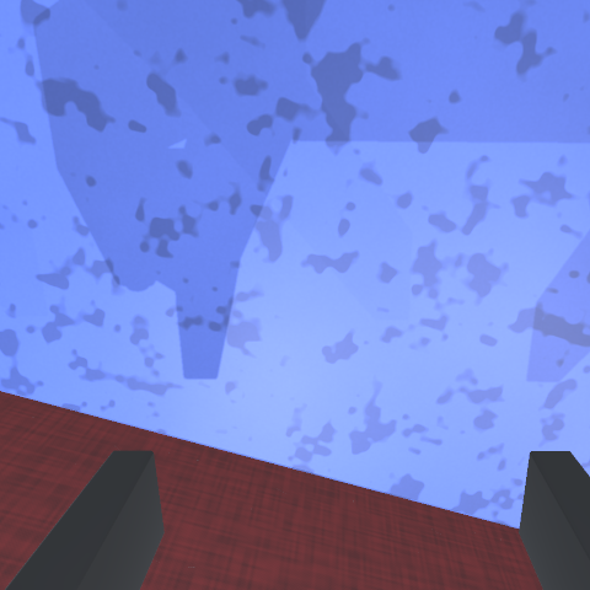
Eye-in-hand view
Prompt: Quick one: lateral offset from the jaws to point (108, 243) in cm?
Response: left 5

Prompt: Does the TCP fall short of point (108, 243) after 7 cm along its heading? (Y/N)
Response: N

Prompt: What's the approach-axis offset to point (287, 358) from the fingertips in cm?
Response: 3

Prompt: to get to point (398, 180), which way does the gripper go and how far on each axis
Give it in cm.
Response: right 1; up 6; forward 3

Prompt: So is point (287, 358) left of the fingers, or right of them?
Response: left

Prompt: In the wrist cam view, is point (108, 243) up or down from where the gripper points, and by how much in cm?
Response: up 4

